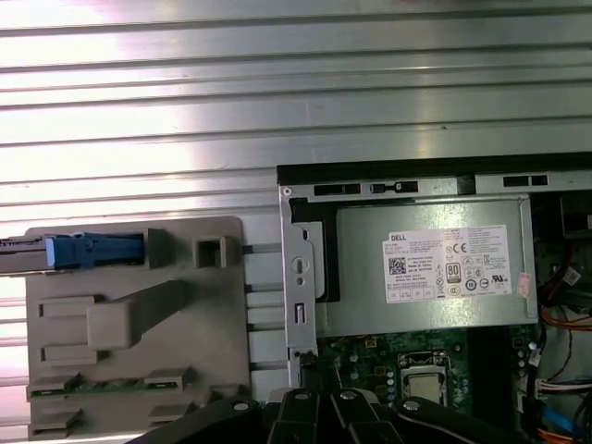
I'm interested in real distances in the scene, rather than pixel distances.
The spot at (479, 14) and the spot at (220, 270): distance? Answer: About 38.7 cm
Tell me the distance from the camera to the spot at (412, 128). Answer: About 38.4 cm
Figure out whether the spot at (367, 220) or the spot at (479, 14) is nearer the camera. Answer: The spot at (367, 220)
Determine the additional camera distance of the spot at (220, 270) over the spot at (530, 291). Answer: About 14.8 cm
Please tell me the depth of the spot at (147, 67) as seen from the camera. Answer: About 37.9 cm
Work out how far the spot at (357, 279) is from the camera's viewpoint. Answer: About 21.8 cm
